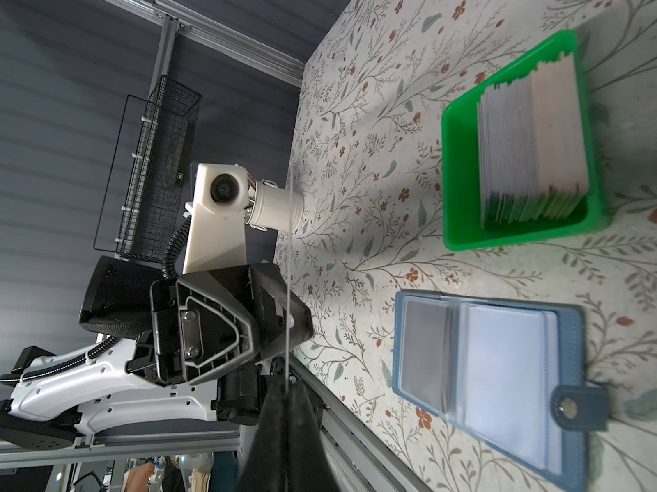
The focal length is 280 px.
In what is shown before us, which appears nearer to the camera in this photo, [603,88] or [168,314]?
[168,314]

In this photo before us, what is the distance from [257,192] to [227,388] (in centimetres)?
35.3

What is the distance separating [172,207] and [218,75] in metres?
0.389

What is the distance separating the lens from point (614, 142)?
208 millimetres

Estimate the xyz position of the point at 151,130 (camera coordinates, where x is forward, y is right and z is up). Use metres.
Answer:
(0.621, -0.439, 0.268)

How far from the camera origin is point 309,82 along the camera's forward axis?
0.730 meters

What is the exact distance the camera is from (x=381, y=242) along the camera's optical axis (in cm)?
38.3

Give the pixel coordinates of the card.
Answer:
(288, 273)

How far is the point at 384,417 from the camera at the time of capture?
0.329 meters

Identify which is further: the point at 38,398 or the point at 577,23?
the point at 38,398

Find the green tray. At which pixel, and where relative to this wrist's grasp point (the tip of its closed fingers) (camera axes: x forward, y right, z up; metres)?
(459, 170), offset (0.169, 0.128, 0.111)

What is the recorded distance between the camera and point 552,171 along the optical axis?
18.9 cm

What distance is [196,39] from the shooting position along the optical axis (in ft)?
2.301

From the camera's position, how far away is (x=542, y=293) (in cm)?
22.5

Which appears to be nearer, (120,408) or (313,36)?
(120,408)

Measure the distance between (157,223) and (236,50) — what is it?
504mm

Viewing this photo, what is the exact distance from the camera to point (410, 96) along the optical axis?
1.252 ft

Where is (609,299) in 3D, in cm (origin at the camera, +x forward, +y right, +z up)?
(19.7, 16.9, -3.0)

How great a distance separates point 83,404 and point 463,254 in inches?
20.41
